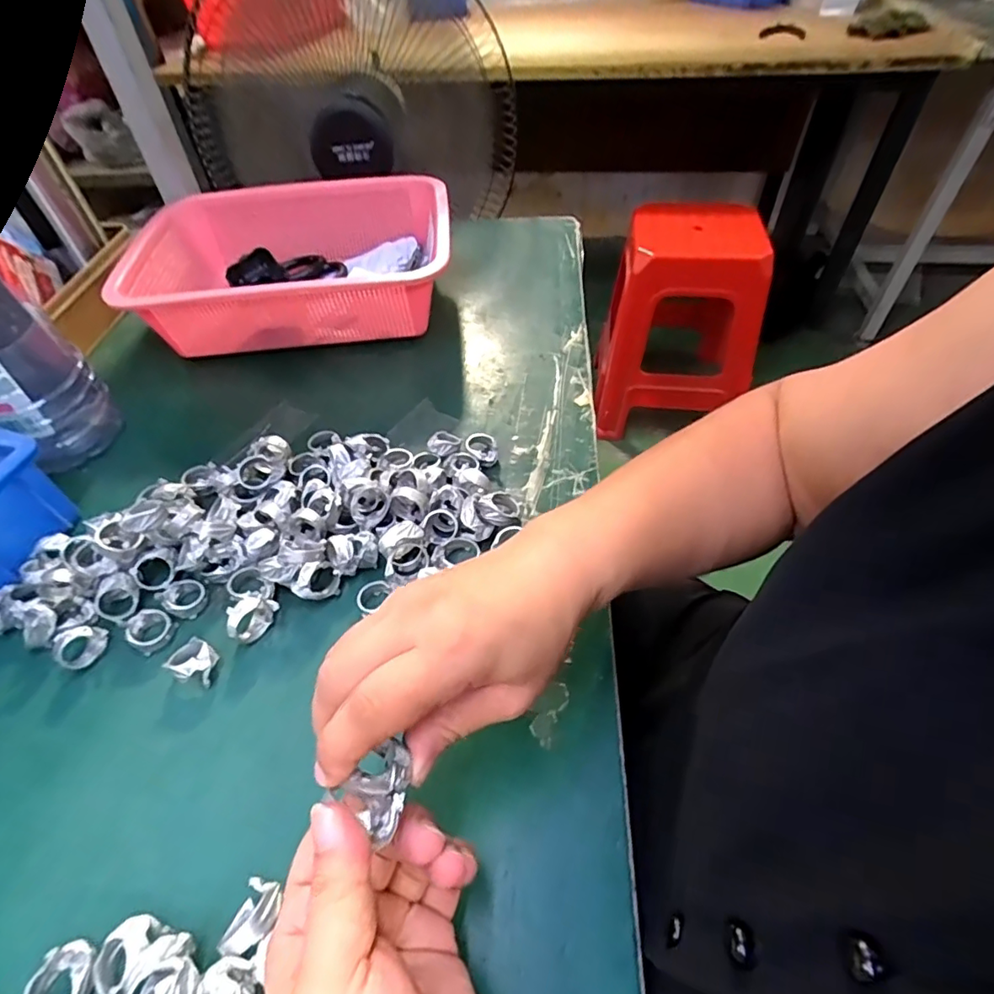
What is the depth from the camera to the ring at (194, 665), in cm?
32.7
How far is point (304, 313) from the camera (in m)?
0.512
